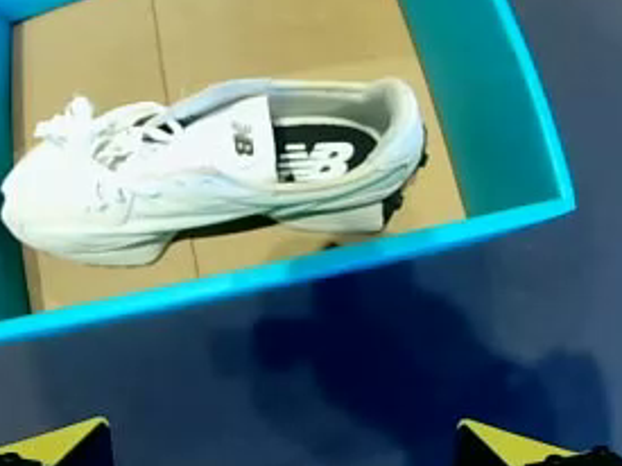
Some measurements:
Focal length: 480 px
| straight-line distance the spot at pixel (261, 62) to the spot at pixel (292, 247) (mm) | 152 |
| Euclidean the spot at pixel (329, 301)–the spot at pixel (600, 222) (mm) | 255 |
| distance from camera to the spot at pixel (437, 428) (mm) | 341 |
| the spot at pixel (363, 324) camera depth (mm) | 348 |
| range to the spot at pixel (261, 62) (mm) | 367 |
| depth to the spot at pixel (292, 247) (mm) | 351 |
